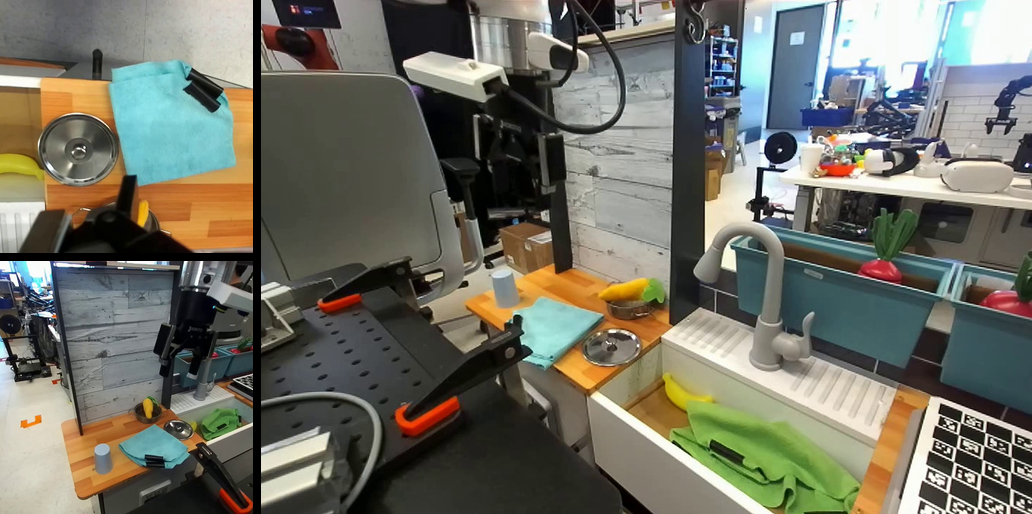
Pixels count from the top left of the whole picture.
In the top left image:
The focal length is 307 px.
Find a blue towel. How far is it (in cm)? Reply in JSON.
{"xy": [175, 129], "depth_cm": 42.4}
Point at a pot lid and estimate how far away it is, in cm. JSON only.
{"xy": [79, 149], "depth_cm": 40.5}
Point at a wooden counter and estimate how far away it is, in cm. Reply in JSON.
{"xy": [229, 197], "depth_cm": 48.3}
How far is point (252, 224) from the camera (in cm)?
50.9
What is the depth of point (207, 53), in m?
0.973
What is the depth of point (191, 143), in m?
0.433
